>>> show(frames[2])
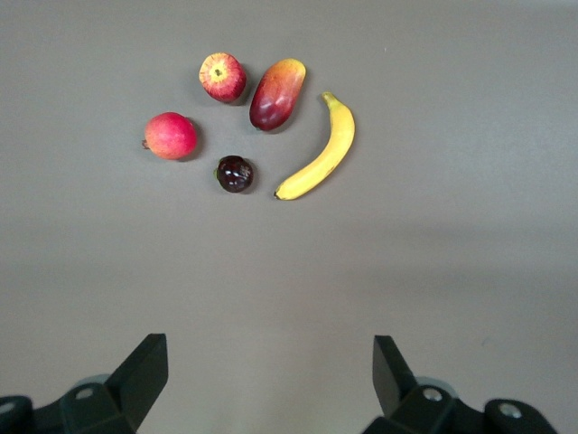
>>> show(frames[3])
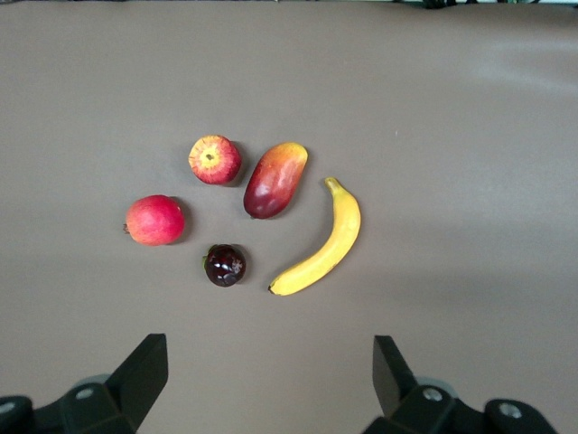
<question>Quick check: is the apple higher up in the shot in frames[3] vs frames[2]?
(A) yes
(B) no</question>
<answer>B</answer>
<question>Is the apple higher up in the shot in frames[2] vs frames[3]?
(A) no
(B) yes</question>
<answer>B</answer>
